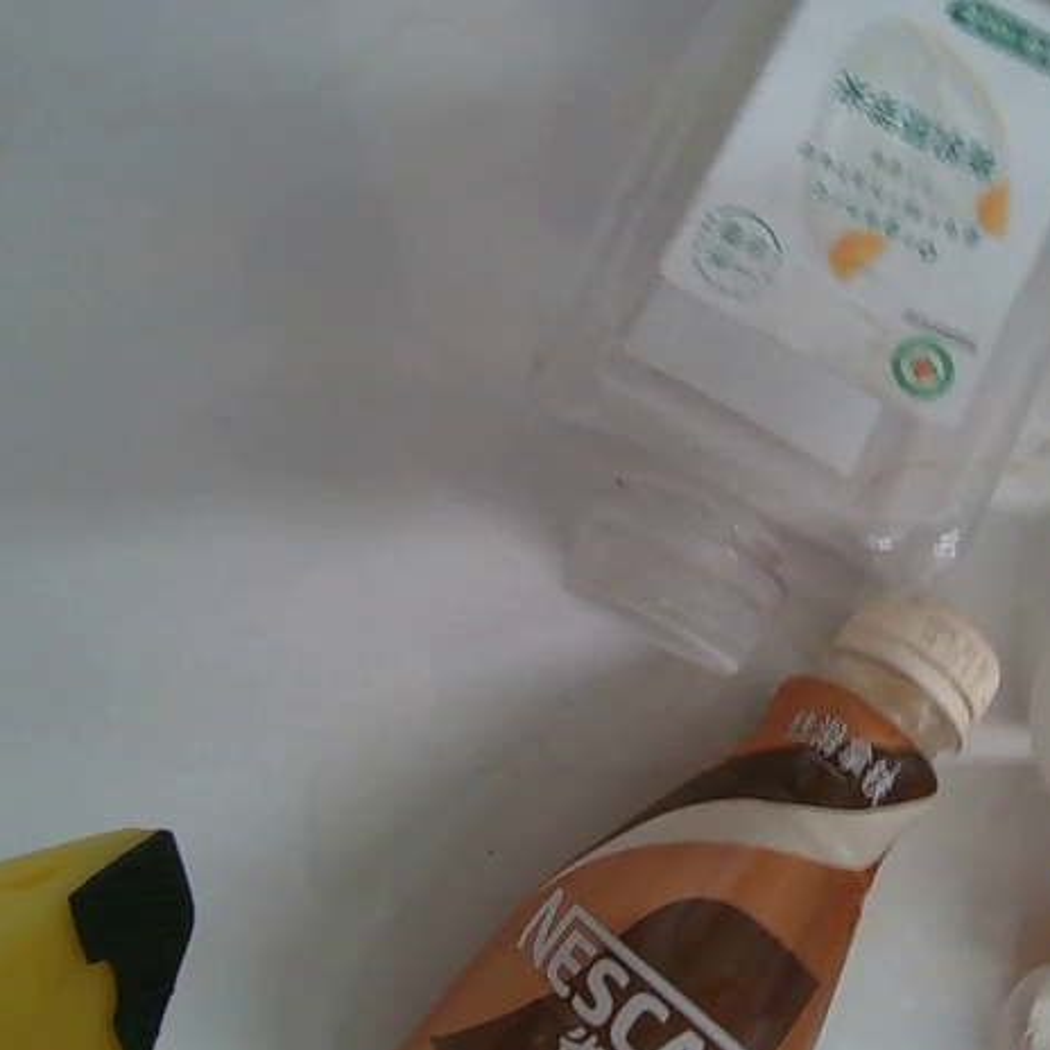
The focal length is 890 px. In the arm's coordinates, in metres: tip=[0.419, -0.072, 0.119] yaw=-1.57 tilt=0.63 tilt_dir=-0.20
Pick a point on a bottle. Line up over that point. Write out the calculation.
Bottle: at (680, 956)
Where the gripper would land: (559, 778)
Offset right in the image ~ 0.016 m
Offset up in the image ~ -0.024 m
Image right, in the arm's axes = (cos(yaw), sin(yaw)) = (cos(-1.57), sin(-1.57)) = (0.001, -1.000)
Image up, in the arm's axes = (-sin(yaw), cos(yaw)) = (1.000, 0.001)
Move = offset right * image right + offset up * image up = 0.016 * (0.001, -1.000) + (-0.024) * (1.000, 0.001) = (-0.024, -0.016) m
Target = tip + move = (0.419, -0.072) + (-0.024, -0.016) = (0.395, -0.088) m
Length of the move = sqrt((-0.024)**2 + (-0.016)**2) = 0.029 m
Lined up to begin with (within 0.02 m)? 0.029 >= 0.02, so no
